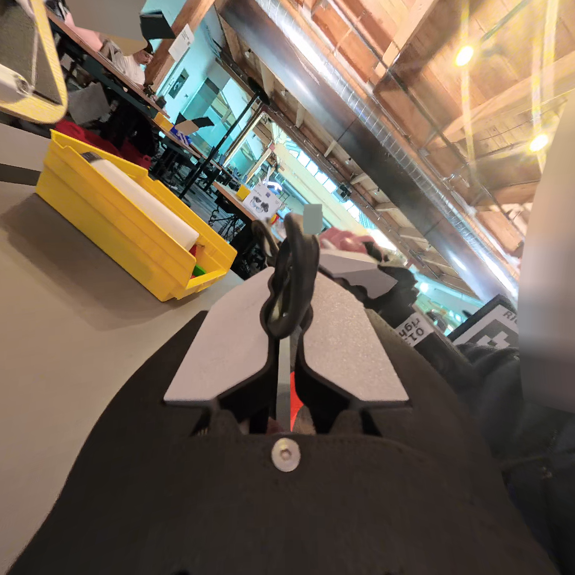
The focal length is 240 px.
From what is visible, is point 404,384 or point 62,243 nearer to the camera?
point 404,384

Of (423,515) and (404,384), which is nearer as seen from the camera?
(423,515)

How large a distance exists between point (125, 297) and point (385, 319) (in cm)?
35.4

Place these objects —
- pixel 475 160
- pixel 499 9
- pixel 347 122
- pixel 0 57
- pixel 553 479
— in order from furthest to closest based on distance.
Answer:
pixel 347 122
pixel 475 160
pixel 499 9
pixel 553 479
pixel 0 57

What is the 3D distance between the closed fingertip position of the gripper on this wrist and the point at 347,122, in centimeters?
464.1

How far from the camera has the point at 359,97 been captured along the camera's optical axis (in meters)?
3.27

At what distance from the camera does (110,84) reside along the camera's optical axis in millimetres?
1830

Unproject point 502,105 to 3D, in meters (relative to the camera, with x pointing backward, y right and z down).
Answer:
(-2.398, 2.142, -1.805)

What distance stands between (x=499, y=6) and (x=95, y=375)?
368.5 cm

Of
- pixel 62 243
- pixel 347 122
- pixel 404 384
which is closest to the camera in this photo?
pixel 404 384

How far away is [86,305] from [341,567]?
36.4 cm

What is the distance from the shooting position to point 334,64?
10.380 ft

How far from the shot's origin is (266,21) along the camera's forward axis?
3.53 meters

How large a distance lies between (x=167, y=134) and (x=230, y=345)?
3.42 metres

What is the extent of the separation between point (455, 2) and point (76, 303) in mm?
3799

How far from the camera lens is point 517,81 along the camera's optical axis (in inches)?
94.05

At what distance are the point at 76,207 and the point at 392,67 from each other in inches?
172.23

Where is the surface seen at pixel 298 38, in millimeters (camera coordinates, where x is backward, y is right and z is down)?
(-3108, 137, -3212)

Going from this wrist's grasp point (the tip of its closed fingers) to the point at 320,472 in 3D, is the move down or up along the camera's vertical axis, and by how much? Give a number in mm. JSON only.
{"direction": "down", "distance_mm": 46}

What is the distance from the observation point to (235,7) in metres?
3.50

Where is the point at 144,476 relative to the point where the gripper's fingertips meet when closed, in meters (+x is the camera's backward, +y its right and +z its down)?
(0.097, -0.027, 0.046)

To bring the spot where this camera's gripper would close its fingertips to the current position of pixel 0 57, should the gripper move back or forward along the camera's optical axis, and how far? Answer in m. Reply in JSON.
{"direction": "forward", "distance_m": 0.042}

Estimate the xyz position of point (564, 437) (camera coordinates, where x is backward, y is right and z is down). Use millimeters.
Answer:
(-247, 284, 153)

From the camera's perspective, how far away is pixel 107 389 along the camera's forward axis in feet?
0.79

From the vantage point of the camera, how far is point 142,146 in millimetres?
2996

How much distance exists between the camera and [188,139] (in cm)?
362.2

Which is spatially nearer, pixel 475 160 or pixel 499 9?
pixel 499 9
